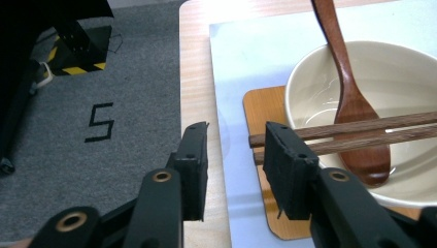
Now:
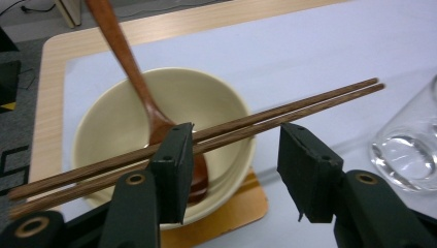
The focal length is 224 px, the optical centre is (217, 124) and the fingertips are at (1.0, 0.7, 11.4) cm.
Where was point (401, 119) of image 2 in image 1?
out of view
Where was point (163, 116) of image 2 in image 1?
[357, 90]
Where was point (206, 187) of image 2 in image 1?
[387, 171]
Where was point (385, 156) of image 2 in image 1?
out of view
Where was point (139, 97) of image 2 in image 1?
[337, 67]
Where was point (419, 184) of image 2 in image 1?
out of view
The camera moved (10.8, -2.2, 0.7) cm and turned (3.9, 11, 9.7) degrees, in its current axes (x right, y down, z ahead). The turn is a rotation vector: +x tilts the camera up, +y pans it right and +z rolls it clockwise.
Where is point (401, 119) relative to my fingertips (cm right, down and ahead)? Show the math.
In image 1: out of view, so can't triangulate
Depth by eye ≈ 17.9 cm
Right of the camera = (x - centre x) * depth / focal length = (401 - 217) * 17.9 / 224 = 14.7 cm
Down from the camera = (y - centre y) * depth / focal length = (119 - 124) * 17.9 / 224 = -0.4 cm
Offset = (right, down, depth) - fingertips = (14.7, -0.4, 17.9) - (1.0, 0.7, 11.4) = (13.7, -1.1, 6.5) cm
Between the fingers? no
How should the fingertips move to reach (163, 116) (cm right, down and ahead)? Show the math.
In image 1: (357, 90)
Lens distortion: small
With the camera's turn undone = (357, 90) rotated by (-3.9, -11, -9.7) degrees = (297, 90)
Parallax in x = 297 - 163 = 134 px
Pixels from centre = 297 - 217 = 80 px
Depth = (focal length * move right - pixels from centre * move ahead) / parallax = (224 * 10.8 - 80 * 0.7) / 134 = (2419.2 - 56) / 134 = 2363.2 / 134 = 17.6 cm
Right of the camera = (x - centre x) * depth / focal length = (163 - 217) * 17.6 / 224 = -4.2 cm
Down from the camera = (y - centre y) * depth / focal length = (116 - 124) * 17.6 / 224 = -0.6 cm
Offset = (right, down, depth) - fingertips = (-4.2, -0.6, 17.6) - (1.0, 0.7, 11.4) = (-5.2, -1.3, 6.2) cm
Between the fingers? no
